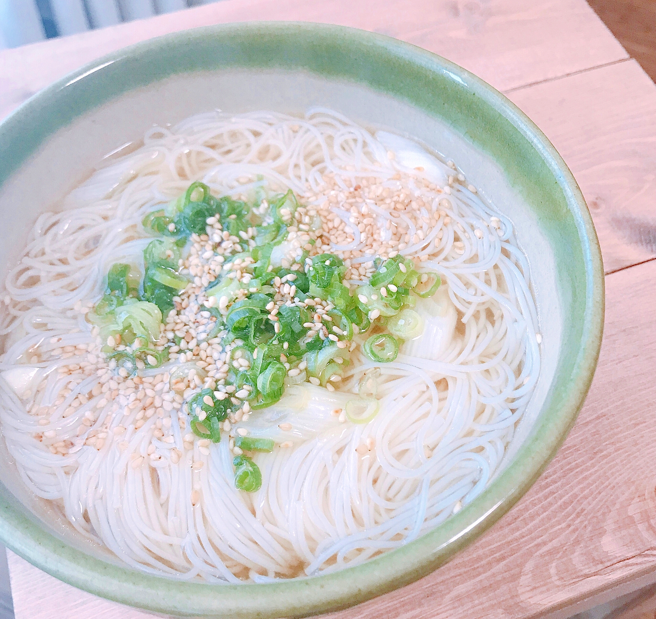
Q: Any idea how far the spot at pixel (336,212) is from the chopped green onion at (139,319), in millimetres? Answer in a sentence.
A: A straight line from the spot at pixel (336,212) to the chopped green onion at (139,319) would be 73 millimetres long.
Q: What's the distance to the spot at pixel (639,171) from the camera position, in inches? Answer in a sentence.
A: The spot at pixel (639,171) is at a depth of 11.8 inches.
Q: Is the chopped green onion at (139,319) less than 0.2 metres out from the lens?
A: no
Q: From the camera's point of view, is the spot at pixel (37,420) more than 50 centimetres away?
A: no
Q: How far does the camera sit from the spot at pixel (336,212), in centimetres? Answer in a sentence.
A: From where the picture was taken, the spot at pixel (336,212) is about 29.0 centimetres away.
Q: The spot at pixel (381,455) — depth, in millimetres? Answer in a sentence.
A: Relative to the camera, the spot at pixel (381,455) sits at a depth of 253 millimetres.
